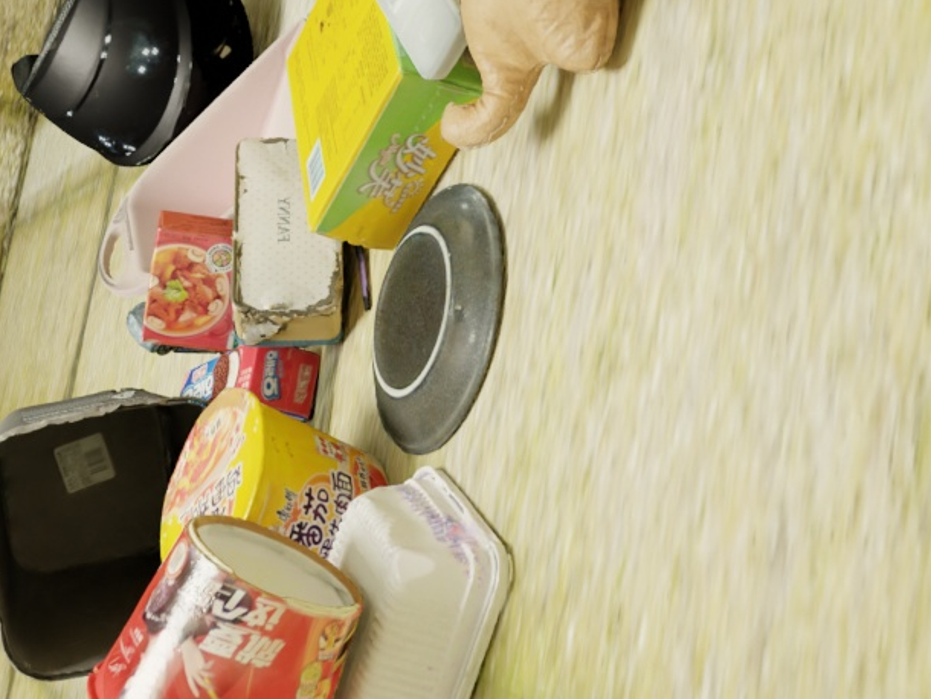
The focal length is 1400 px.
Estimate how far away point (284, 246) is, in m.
1.057
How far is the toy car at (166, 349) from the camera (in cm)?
125.3
